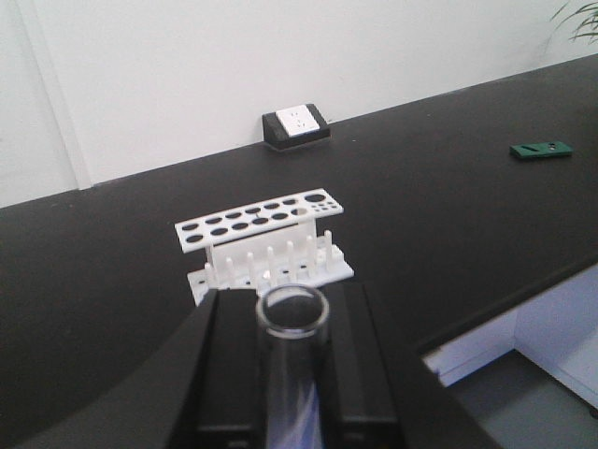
Input: Kindly provide the distance between the point at 14,190 and the point at 220,145. (in cm) A rough figure will do.
Output: 45
Input: Kindly provide the distance between the point at 67,59 and the point at 78,244. (in cm) A rough figure will do.
Output: 37
Input: Kindly provide the distance between the point at 506,340 and the point at 87,318. (in cm) A rough figure will do.
Output: 128
Input: Along the viewing direction, how far away is the point at 87,318? (in cm) A rough figure will do.
Output: 61
Input: what is distance of the point at 67,59 to the camera
(in cm) A rough figure will do.
Output: 90
